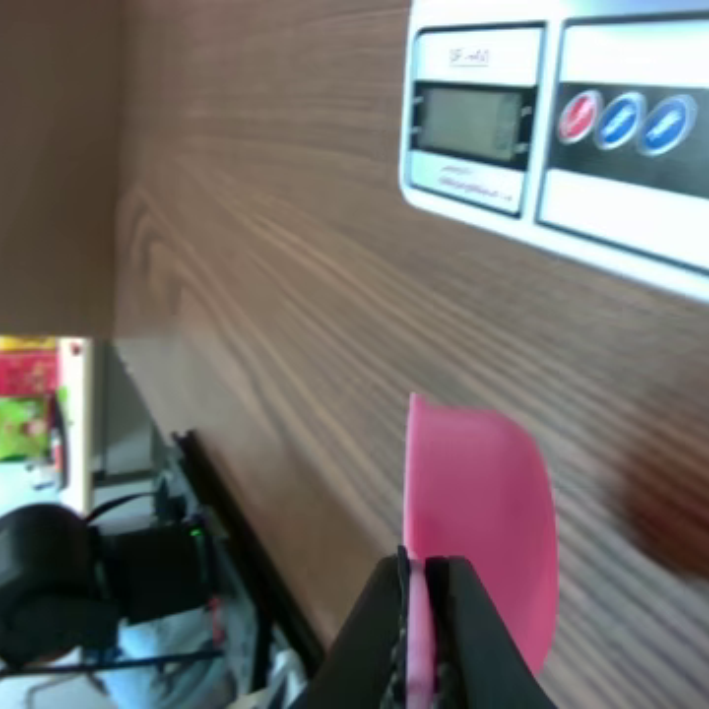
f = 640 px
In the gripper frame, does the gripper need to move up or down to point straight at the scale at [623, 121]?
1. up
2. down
1

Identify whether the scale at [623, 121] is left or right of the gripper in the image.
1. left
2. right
2

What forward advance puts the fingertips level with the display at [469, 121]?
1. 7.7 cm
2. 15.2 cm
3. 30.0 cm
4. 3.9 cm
2

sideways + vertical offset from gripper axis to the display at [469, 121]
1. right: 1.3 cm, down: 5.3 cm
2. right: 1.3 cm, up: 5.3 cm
2

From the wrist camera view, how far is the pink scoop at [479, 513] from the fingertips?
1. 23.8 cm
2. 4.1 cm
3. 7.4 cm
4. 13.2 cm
2

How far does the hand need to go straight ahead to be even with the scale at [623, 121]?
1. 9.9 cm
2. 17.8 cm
1

